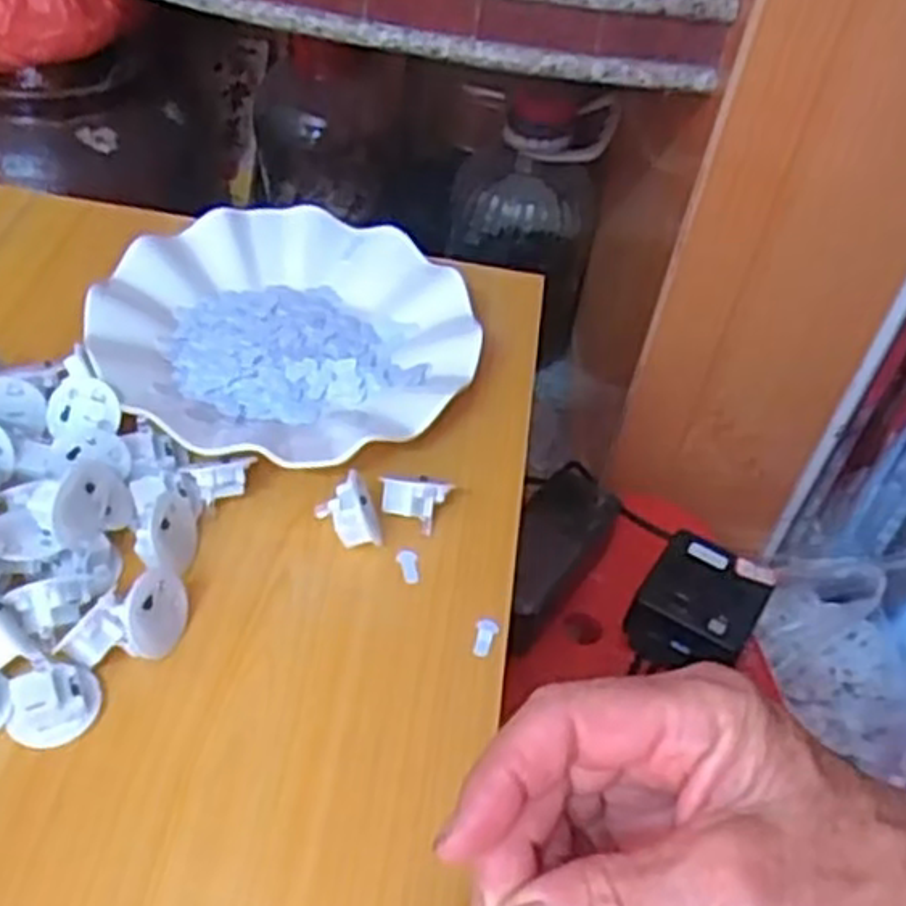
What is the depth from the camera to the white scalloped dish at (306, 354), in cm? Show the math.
Edges: (80, 340), (483, 337)
True size across the line of sight: about 19.8 cm
Size in the image = sqrt((483 - 80)^2 + (340 - 337)^2) = 403 px
Focal length: about 1040 px
Distance from the camera = focal length * true size / size in the image = 1040 * 19.8 / 403 = 51.1 cm
